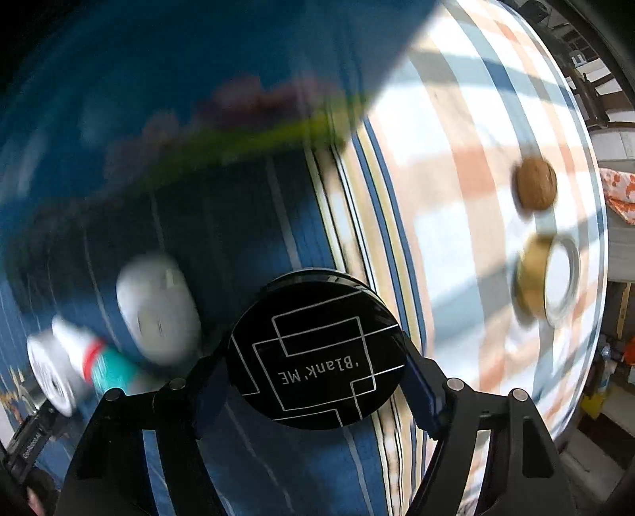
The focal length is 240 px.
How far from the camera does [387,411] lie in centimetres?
12.4

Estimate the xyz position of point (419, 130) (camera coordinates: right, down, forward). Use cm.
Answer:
(5.5, -7.2, 10.4)

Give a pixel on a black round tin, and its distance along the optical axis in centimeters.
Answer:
[316, 355], 8.7 centimeters

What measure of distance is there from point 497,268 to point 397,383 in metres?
0.091

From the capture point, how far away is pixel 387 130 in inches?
4.08

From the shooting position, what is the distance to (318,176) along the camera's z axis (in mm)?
107

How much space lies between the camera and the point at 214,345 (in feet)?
0.377

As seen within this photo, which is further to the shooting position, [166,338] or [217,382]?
[166,338]

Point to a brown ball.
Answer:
(535, 187)

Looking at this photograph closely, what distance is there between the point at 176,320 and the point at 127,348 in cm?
5.3

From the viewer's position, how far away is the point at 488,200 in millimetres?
110

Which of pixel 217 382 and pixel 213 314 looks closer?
pixel 217 382

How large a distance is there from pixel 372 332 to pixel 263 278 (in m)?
0.055

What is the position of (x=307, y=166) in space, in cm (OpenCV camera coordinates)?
(-0.3, -4.7, 10.6)

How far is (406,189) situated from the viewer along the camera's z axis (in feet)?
0.354

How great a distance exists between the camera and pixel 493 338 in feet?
0.396

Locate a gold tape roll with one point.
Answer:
(548,284)

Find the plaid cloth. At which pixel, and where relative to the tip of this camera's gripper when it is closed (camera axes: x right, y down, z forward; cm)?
(457, 199), offset (7.4, -7.3, -2.0)

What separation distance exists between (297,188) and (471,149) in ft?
0.333

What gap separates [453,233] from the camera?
0.111m
